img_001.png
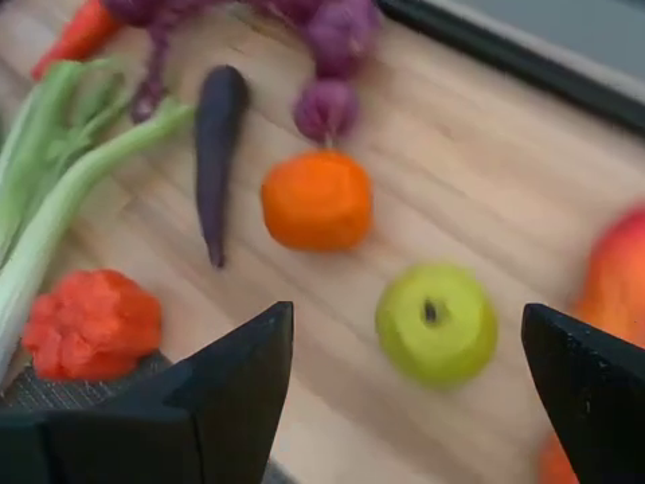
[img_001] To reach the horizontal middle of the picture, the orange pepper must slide right.
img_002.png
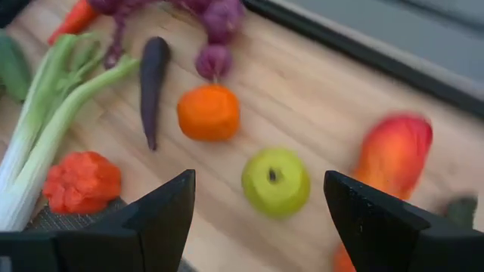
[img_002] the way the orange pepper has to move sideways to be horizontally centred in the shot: right.
